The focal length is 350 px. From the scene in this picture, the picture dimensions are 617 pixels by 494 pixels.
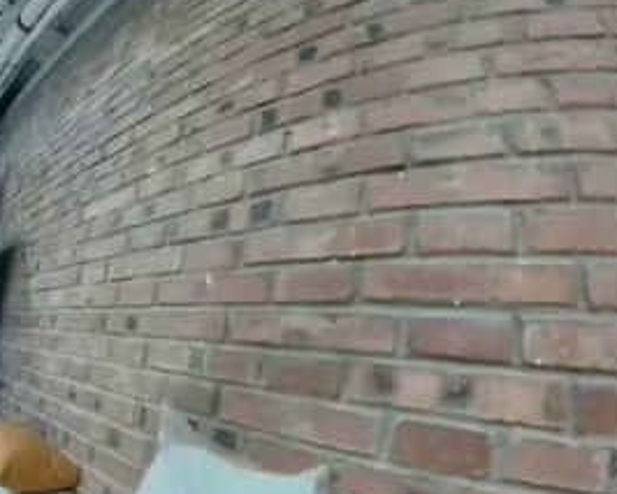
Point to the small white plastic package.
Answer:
(223, 483)

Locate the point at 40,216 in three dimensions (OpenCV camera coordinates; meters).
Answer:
(-0.873, -0.151, 0.965)

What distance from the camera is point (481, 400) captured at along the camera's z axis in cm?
34.4

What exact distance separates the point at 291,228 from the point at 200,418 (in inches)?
12.35

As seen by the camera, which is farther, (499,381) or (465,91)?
(465,91)

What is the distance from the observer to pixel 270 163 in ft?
1.877

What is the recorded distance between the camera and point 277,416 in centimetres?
41.8

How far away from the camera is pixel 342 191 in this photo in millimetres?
499

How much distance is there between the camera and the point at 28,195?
3.573ft

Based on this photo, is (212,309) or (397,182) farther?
(212,309)

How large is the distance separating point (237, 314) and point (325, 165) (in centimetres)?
24.8

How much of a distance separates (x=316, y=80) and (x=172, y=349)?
0.505 metres

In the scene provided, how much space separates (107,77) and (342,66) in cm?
86.6

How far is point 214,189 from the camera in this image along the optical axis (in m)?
0.609

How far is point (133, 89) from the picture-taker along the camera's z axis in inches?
35.31

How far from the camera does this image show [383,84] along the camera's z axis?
0.533 m

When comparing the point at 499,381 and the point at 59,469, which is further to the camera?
the point at 59,469

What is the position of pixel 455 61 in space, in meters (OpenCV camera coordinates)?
(0.211, -0.258, 0.497)
